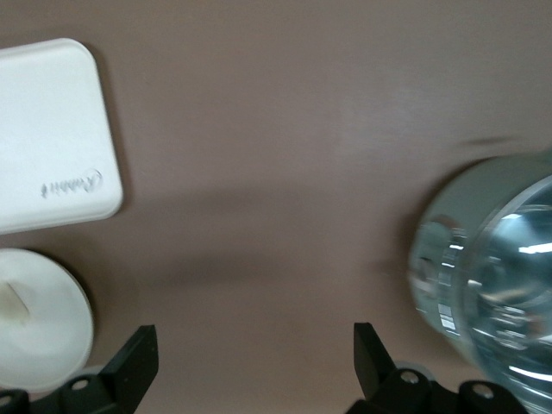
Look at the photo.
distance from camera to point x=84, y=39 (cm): 40
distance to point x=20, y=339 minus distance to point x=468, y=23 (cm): 10
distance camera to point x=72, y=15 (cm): 40
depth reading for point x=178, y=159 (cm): 42
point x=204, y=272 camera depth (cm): 44
